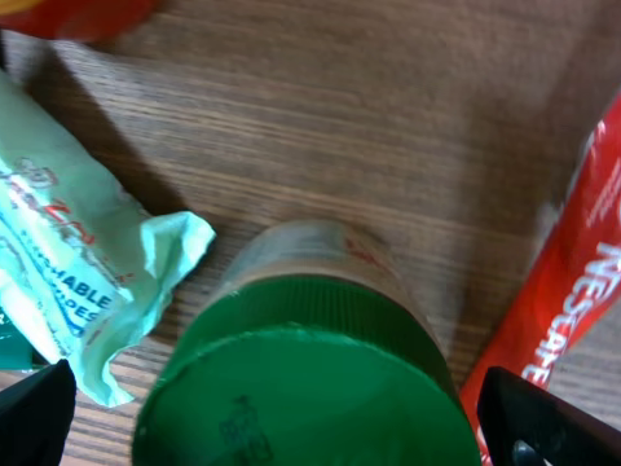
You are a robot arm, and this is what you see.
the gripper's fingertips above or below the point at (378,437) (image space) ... above
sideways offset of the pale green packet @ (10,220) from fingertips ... 0.077 m left
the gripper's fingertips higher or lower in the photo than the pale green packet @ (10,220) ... lower
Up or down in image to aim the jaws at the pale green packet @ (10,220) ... up
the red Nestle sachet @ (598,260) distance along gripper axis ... 0.025 m
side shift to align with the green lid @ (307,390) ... 0.005 m right
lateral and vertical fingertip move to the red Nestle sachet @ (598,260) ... 0.084 m right, 0.019 m up
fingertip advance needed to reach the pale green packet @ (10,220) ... 0.039 m
